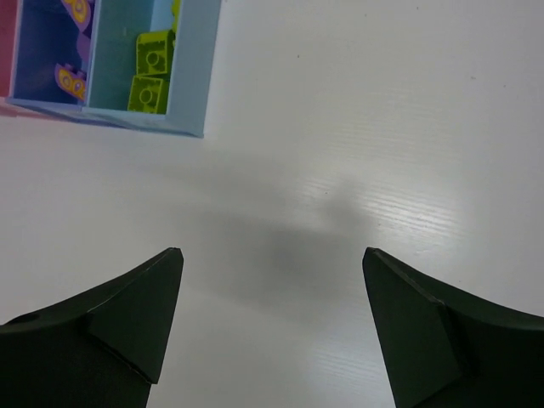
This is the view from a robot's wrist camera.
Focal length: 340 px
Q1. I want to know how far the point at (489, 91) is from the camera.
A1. 28 centimetres

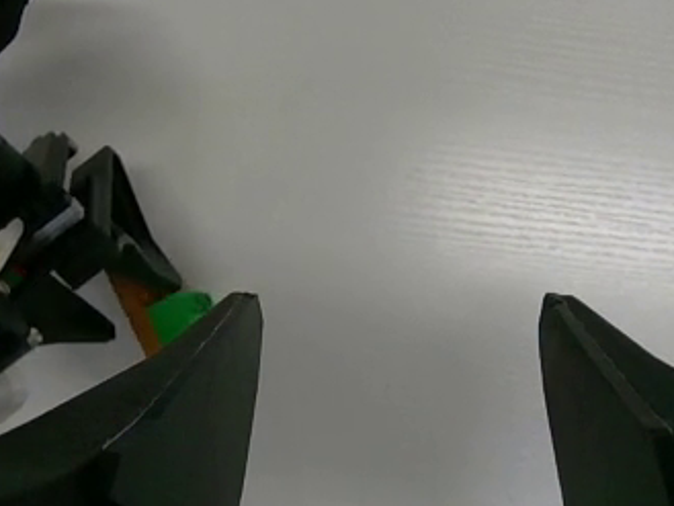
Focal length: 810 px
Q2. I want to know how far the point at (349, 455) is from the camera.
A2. 42 centimetres

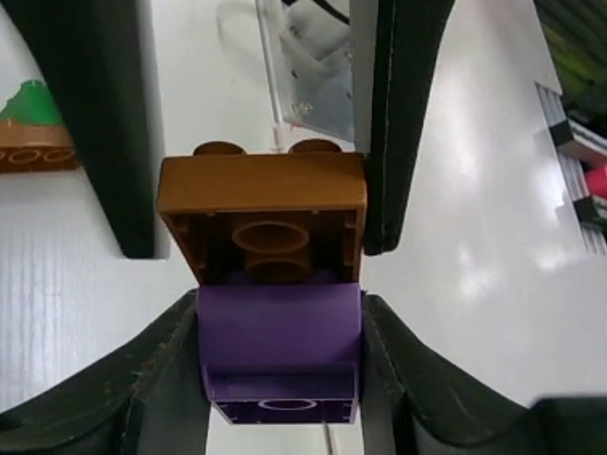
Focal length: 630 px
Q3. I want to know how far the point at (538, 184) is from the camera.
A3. 73 centimetres

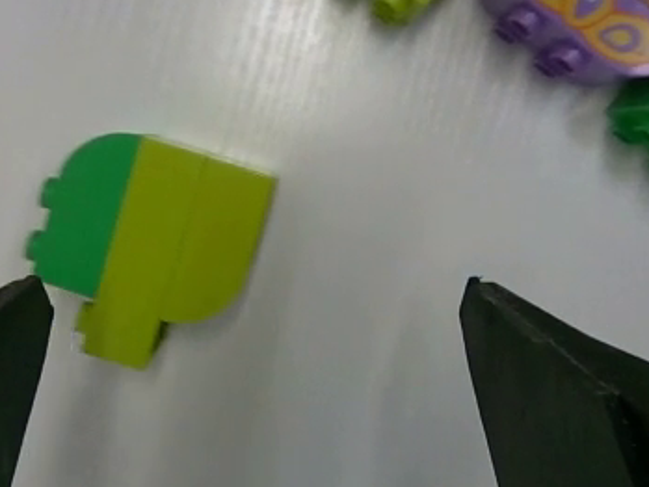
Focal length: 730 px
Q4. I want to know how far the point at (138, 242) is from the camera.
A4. 20 centimetres

